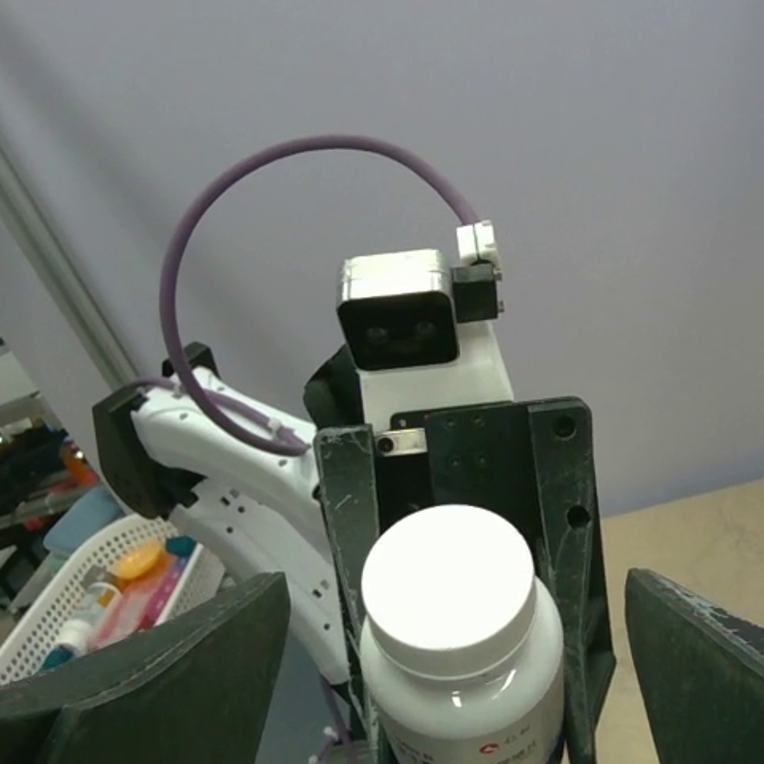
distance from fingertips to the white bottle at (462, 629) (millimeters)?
14
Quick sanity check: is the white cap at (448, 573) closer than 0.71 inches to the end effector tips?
Yes.
